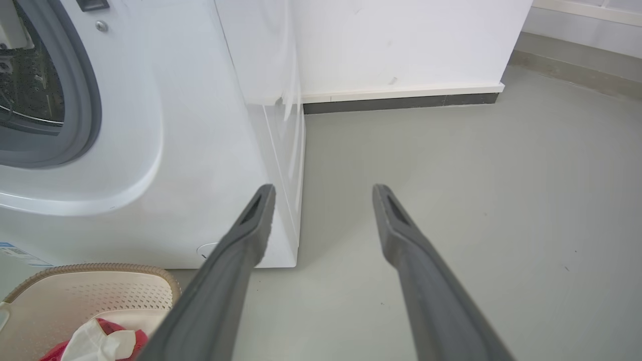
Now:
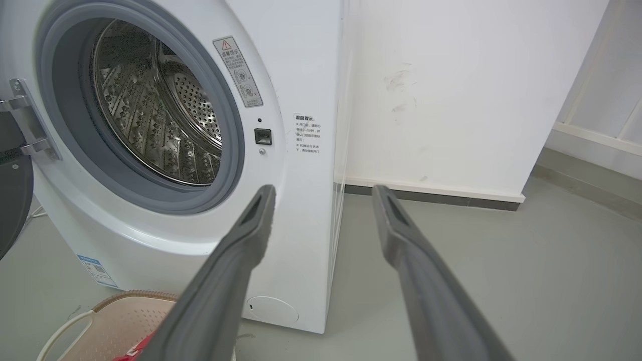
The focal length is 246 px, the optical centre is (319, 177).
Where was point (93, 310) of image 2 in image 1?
[5, 301]
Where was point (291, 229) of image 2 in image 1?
[201, 153]
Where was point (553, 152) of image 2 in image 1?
[531, 35]
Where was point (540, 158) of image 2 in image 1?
[518, 44]
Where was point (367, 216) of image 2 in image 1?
[334, 135]
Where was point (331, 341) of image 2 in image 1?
[307, 274]
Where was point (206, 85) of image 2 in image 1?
out of view
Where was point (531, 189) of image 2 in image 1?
[510, 77]
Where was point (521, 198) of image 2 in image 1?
[500, 87]
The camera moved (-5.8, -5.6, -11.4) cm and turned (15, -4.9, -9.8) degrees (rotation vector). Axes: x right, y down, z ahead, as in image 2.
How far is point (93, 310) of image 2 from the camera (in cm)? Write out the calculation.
Same point in image 1: (5, 301)
Lens distortion: too large to triangulate
Depth ≈ 44.4 cm
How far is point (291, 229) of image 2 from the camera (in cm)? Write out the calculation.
Same point in image 1: (201, 153)
Lens distortion: small
Corrected for the turn = (201, 153) rotated by (-15, 4.9, 9.8) degrees = (226, 200)
Disparity in x = 226 − 291 = -65 px
Pixels from centre = 226 − 319 = -93 px
Depth = (focal length × move right − pixels from centre × move ahead) ÷ disparity = (246 × (-5.8) − (-93) × (-11.4)) ÷ (-65) = (-1426.8 − 1060.2) ÷ (-65) = -2487 ÷ (-65) = 38.3 cm
